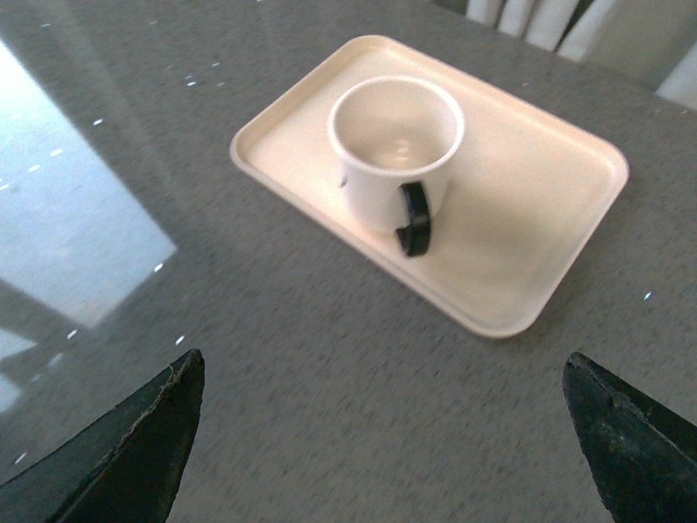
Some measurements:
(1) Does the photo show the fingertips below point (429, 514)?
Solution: no
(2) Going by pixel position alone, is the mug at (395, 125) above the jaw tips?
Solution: yes
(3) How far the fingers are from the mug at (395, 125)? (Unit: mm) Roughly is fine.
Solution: 293 millimeters
